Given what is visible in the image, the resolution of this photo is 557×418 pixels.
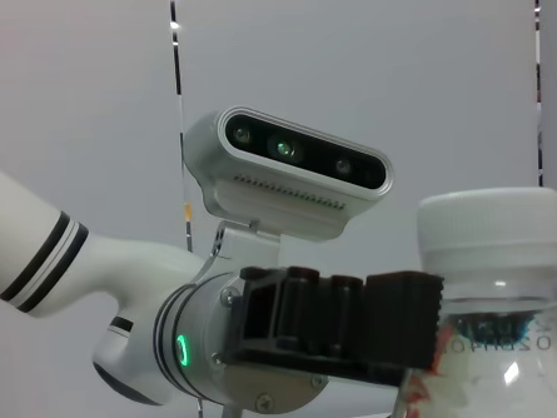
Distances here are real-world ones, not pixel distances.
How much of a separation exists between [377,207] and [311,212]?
0.497m

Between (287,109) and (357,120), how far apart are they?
7.9 cm

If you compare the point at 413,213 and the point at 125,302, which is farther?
the point at 413,213

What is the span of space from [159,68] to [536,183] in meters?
0.442

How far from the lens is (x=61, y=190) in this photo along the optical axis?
794 mm

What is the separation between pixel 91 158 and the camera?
799 millimetres

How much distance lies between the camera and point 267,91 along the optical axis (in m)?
0.823

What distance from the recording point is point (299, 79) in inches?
32.59

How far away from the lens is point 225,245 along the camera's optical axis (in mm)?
367

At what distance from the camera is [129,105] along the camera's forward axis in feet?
2.635

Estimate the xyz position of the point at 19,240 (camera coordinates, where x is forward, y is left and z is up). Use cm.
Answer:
(41.5, 13.8, -1.7)

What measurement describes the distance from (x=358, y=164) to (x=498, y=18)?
586 mm

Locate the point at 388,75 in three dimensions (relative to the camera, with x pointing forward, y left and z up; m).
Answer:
(0.840, -0.122, 0.148)

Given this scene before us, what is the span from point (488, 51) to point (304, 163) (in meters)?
0.588

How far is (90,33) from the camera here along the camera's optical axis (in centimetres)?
79.5

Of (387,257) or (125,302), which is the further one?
(387,257)

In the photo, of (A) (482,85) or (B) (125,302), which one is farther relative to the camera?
(A) (482,85)

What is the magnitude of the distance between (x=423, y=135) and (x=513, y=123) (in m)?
0.108

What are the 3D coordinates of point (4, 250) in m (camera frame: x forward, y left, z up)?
(0.412, 0.145, -0.022)

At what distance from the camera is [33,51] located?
30.96 inches

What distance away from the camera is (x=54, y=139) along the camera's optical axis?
2.597 ft
